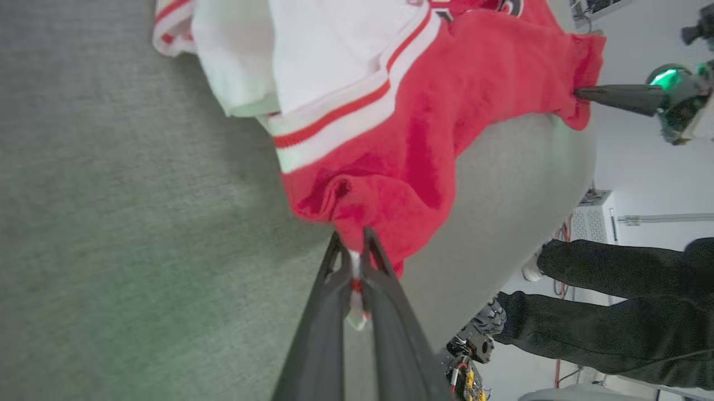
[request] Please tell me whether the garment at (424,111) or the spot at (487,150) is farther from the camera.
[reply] The spot at (487,150).
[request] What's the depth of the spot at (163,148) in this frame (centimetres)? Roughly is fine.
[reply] Roughly 12 cm.
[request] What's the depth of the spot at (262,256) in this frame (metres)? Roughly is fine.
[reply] Roughly 0.14 m.
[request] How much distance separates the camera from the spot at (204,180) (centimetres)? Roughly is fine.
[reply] Roughly 13 cm.
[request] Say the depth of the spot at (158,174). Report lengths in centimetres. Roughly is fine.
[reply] Roughly 12 cm.
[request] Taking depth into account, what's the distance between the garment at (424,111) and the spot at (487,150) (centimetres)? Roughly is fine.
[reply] Roughly 11 cm.
